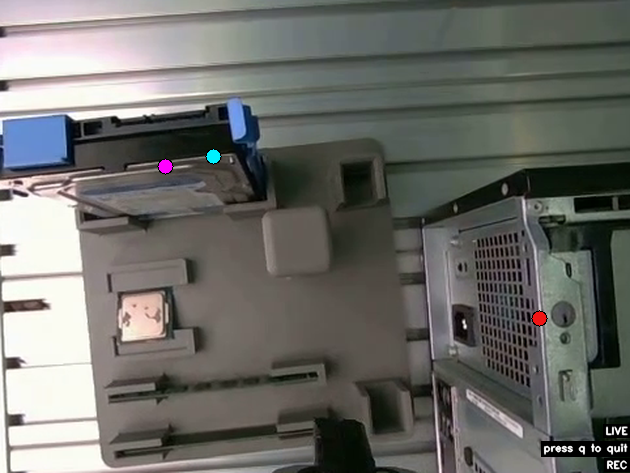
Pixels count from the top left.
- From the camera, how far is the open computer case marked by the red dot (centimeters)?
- 19.7 cm
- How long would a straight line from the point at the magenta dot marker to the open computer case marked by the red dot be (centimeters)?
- 16.2 cm
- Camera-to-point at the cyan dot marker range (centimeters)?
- 21.3 cm
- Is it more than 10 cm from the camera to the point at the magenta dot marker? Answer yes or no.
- yes
